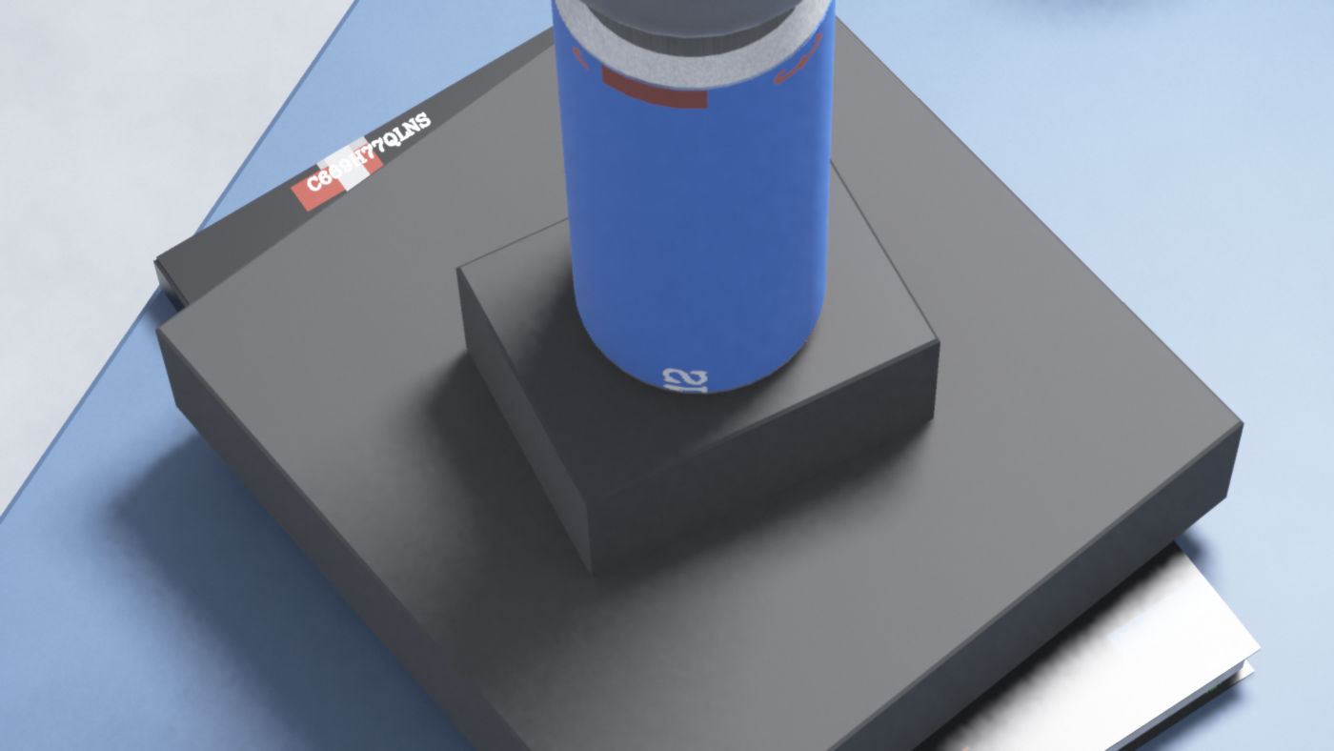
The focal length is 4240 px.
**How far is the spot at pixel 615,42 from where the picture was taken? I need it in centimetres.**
approximately 77.1cm

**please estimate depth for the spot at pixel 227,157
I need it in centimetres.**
approximately 181.6cm

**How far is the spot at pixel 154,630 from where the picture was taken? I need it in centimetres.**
approximately 96.7cm

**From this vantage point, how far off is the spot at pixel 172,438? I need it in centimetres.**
approximately 98.9cm

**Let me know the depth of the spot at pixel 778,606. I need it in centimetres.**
approximately 90.7cm

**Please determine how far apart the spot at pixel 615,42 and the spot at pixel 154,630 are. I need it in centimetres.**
approximately 25.3cm

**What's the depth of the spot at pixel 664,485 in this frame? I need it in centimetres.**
approximately 88.7cm

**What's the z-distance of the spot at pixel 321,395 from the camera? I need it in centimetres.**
approximately 93.2cm

